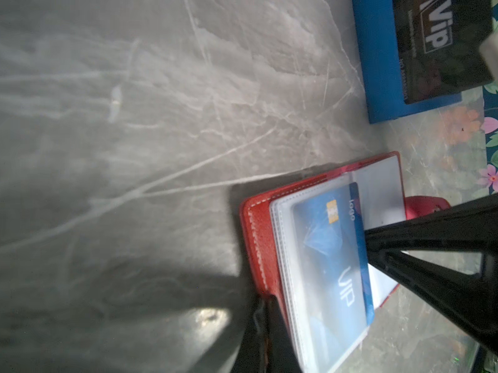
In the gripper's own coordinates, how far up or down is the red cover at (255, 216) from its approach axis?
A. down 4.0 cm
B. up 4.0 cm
B

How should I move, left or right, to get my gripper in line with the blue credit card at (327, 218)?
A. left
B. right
B

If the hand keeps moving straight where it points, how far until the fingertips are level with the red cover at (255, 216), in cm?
0.8 cm

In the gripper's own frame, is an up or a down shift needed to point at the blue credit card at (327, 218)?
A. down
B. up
B

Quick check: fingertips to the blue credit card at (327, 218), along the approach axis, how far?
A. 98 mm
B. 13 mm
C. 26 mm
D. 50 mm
C

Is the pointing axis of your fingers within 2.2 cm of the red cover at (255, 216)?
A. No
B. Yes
A

